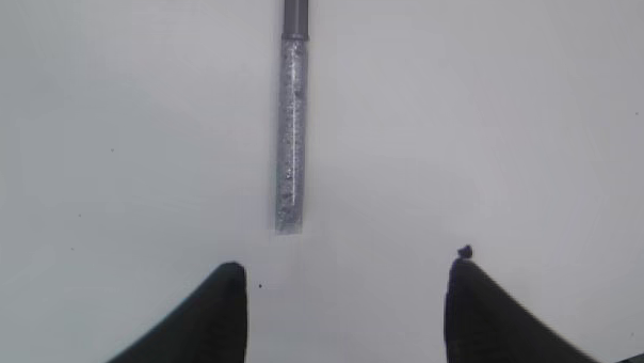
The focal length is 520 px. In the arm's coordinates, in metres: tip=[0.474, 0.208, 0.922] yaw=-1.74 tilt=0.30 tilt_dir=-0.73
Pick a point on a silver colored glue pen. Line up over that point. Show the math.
Silver colored glue pen: at (295, 26)
Spot straight below the gripper: (297, 197)
Error right in the picture ~ -0.001 m
Error up in the picture ~ 0.084 m
Picture right, in the arm's axes = (cos(yaw), sin(yaw)) = (cos(-1.74), sin(-1.74)) = (-0.168, -0.986)
Picture up, in the arm's axes = (-sin(yaw), cos(yaw)) = (0.986, -0.168)
Move = error right * picture right + error up * picture up = -0.001 * (-0.168, -0.986) + 0.084 * (0.986, -0.168) = (0.083, -0.013) m
New position = tip + move = (0.474, 0.208) + (0.083, -0.013) = (0.557, 0.195) m
Distance to move = sqrt(0.083**2 + (-0.013)**2) = 0.084 m
Lined up before moving (within 0.02 m)? 0.084 >= 0.02, so no
